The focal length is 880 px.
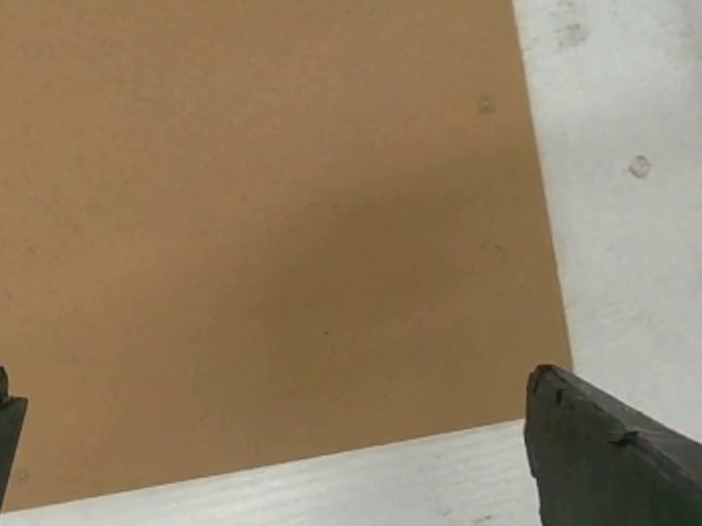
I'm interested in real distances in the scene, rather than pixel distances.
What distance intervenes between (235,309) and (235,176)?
4.3 centimetres

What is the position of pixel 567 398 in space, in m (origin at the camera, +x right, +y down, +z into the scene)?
(0.031, 0.019, 0.127)

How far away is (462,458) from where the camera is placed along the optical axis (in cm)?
28.9

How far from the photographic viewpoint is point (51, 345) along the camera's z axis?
281 millimetres

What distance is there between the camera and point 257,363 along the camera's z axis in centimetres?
28.2

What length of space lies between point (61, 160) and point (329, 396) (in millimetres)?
115

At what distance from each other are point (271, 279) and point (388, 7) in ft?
0.300

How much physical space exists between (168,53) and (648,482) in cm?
21.4

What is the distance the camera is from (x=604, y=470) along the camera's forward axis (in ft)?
0.364

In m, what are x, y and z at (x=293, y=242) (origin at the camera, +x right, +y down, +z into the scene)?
(-0.019, -0.006, 0.277)

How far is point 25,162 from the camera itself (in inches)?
10.75

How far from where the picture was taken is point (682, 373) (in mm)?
287

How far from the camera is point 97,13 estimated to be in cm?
26.8

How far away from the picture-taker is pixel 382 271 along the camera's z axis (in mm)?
279

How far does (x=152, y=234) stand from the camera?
27.7cm

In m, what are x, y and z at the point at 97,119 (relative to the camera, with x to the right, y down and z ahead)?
(-0.080, -0.045, 0.272)

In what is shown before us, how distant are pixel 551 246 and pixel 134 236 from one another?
0.132 metres

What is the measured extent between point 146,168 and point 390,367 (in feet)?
0.331
